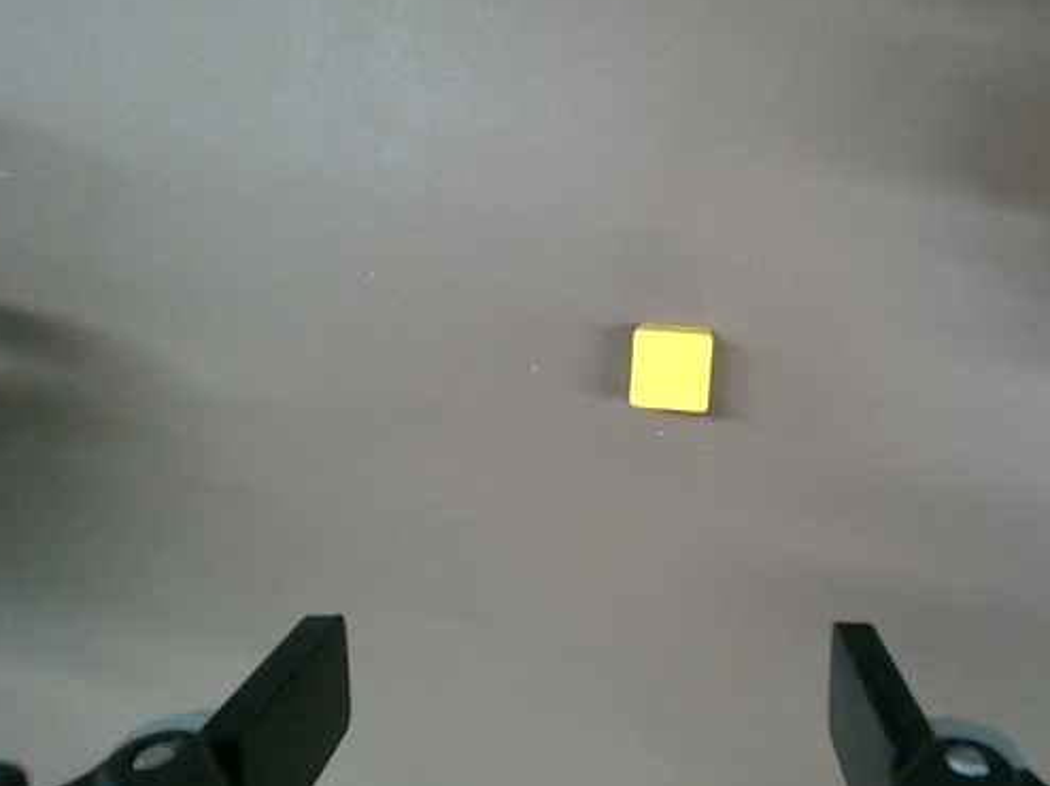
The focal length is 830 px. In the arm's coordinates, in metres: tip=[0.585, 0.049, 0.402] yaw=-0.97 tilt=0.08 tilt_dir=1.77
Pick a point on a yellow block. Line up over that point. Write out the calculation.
Yellow block: at (672, 355)
Spot straight below the gripper: (670, 388)
Offset right in the image: about 0.001 m
Offset up in the image: about 0.021 m
Image right, in the arm's axes = (cos(yaw), sin(yaw)) = (cos(-0.97), sin(-0.97)) = (0.565, -0.825)
Image up, in the arm's axes = (-sin(yaw), cos(yaw)) = (0.825, 0.565)
Move = offset right * image right + offset up * image up = 0.001 * (0.565, -0.825) + 0.021 * (0.825, 0.565) = (0.018, 0.011) m
New position = tip + move = (0.585, 0.049) + (0.018, 0.011) = (0.603, 0.060) m
Distance to move = sqrt(0.018^2 + 0.011^2) = 0.021 m
Lined up before the move (within 0.02 m)? 0.021 >= 0.02, so no
